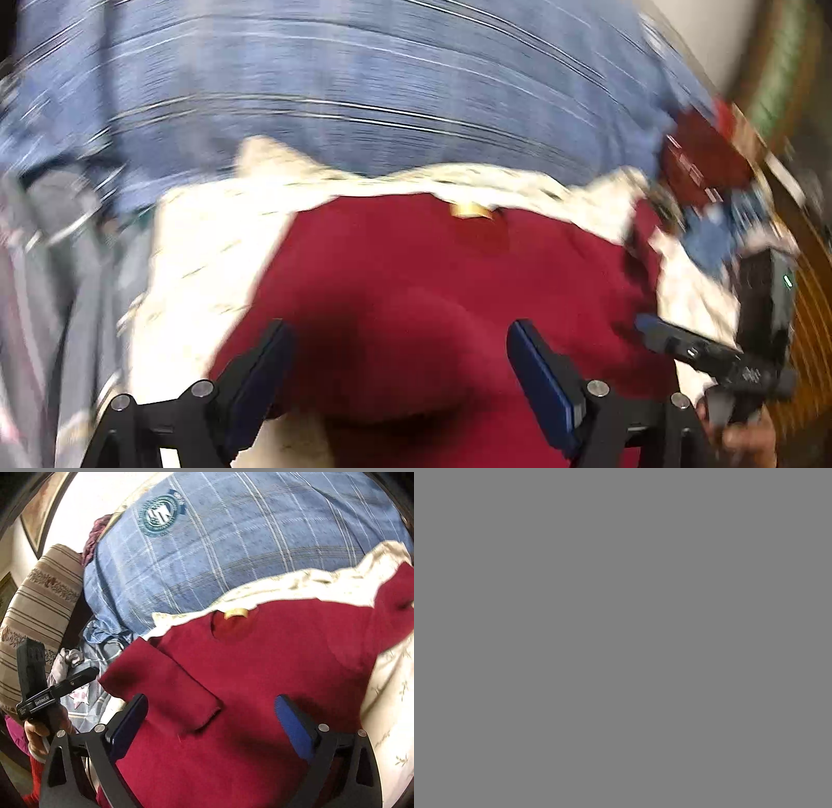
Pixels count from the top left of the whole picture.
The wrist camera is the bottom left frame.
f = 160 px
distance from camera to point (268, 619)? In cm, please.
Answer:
roughly 24.1 centimetres
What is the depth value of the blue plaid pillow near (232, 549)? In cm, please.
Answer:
roughly 29.1 centimetres
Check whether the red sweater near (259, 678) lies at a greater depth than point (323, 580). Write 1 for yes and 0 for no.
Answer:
0
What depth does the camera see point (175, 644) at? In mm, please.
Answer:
roughly 317 millimetres
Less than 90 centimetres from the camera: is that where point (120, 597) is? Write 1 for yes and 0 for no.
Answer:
1
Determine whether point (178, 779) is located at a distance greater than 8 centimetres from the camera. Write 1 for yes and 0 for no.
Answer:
1
